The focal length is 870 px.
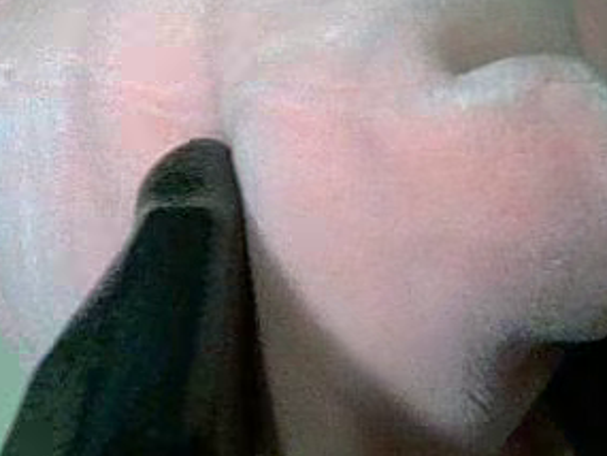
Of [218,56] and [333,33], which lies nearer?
[333,33]

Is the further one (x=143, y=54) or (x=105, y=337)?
(x=143, y=54)

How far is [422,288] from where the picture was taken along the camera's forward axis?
6.4 cm

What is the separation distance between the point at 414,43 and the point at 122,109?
0.060 m

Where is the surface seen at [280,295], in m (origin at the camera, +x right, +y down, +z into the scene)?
(-0.002, 0.005, 0.074)

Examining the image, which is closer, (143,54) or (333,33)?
(333,33)

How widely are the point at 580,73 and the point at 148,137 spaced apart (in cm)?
6.7

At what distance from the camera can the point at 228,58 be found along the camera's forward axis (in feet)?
0.318

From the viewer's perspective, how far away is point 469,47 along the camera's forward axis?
0.230ft

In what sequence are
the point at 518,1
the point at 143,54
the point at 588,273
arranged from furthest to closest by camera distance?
the point at 143,54
the point at 518,1
the point at 588,273

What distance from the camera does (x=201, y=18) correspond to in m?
0.111

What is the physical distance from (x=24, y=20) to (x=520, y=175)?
13.4cm

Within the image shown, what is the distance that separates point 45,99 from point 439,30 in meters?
0.084

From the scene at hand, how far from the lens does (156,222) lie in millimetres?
71

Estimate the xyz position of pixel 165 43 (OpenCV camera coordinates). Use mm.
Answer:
(-19, -25, 115)

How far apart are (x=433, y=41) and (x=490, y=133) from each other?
0.043ft

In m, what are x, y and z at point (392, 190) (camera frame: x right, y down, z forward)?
(0.007, -0.003, 0.064)

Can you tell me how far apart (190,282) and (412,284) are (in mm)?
17

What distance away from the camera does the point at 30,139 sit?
0.452 ft

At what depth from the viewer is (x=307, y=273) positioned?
71mm

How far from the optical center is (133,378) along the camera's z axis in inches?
2.52

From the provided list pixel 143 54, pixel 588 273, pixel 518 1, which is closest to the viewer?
pixel 588 273

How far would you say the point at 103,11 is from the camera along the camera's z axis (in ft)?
0.436
